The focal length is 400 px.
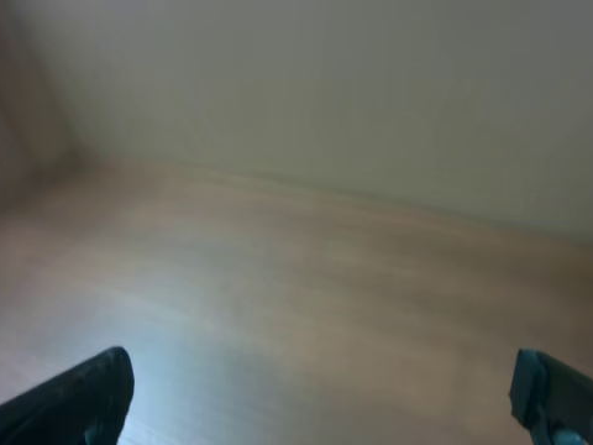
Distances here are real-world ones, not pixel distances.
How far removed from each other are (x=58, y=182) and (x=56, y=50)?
295 millimetres

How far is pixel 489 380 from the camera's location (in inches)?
19.43

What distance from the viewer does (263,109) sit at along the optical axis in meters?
0.785

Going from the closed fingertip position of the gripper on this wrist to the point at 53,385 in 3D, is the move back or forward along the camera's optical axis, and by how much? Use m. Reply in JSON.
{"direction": "back", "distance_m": 0.020}

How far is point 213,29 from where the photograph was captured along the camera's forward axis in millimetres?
726

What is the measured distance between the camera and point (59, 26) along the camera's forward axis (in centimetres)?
87.0

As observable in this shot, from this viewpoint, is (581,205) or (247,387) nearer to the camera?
(247,387)

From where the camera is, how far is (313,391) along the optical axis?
1.679 ft

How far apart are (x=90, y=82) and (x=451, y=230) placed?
84.6cm

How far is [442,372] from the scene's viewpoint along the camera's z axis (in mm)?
510

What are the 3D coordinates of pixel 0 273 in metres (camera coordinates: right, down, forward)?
(-0.522, 0.091, 0.749)

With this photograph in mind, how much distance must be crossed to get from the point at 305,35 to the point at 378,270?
408mm

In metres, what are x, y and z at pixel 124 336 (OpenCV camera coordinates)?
(-0.252, 0.169, 0.612)

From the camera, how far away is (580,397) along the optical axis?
6.8 centimetres

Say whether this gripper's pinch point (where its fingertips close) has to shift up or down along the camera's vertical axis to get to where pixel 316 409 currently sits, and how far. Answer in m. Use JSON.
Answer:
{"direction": "down", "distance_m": 0.196}

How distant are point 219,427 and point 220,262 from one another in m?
0.290

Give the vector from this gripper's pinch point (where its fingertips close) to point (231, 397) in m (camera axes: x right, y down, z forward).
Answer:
(-0.089, 0.188, 0.423)

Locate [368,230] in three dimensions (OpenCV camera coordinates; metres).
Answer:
(0.137, 0.015, 0.744)

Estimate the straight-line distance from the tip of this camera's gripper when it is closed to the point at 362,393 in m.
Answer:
0.452

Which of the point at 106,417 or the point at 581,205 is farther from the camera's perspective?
the point at 581,205

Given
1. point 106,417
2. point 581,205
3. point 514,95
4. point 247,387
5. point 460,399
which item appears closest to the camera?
point 106,417

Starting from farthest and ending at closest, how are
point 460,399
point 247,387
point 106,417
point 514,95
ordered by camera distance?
point 514,95 > point 247,387 > point 460,399 > point 106,417

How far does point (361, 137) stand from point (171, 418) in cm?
53.4

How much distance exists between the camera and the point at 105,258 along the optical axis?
0.753 meters

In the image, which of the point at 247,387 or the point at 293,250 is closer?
the point at 247,387

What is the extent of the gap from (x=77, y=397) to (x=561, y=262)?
2.427 feet

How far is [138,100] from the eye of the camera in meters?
0.909
